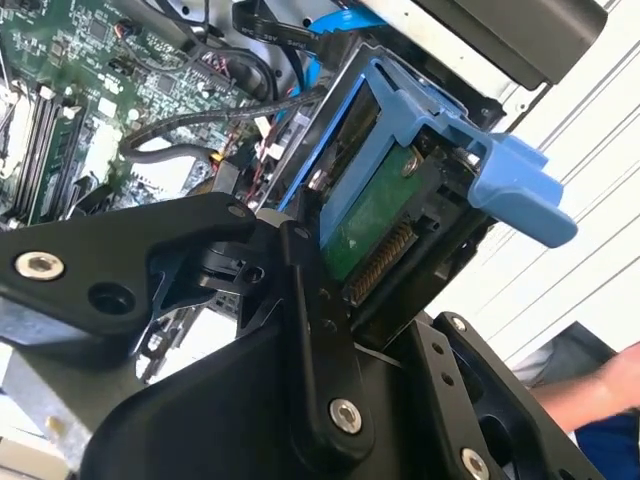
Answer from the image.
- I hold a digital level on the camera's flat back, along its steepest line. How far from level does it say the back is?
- 32 degrees.
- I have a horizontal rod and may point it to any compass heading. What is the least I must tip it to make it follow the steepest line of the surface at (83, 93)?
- 3 degrees.
